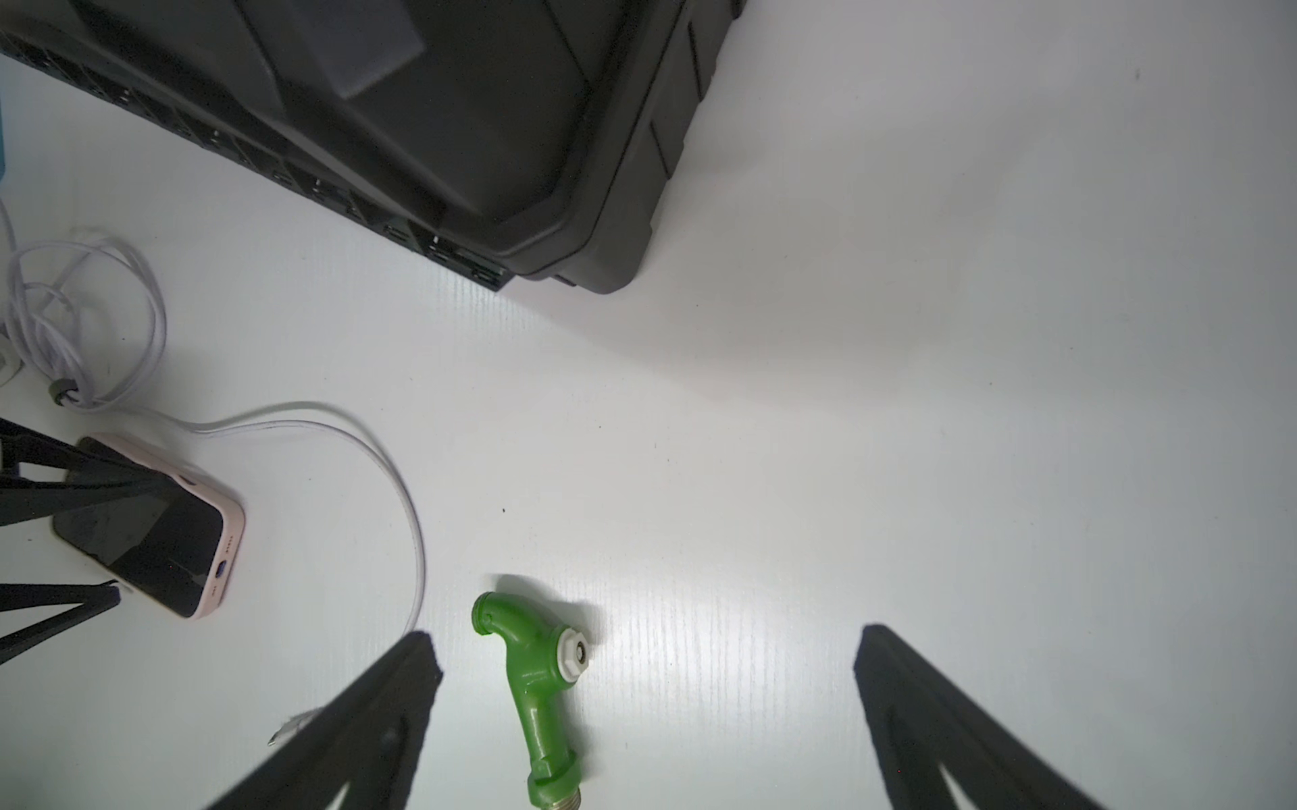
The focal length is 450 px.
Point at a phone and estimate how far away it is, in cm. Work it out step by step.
Location: (164, 538)
Opposite edges: (117, 577), (180, 468)
Apparent size = √((180 - 117)² + (577 - 468)²) = 126 px
Real size ≈ 8.6 cm
Depth = focal length × real size / apparent size = 450 × 8.6 / 126 = 30.7 cm
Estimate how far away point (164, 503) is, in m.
0.308
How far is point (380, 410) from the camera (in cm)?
28.4
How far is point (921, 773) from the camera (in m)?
0.080
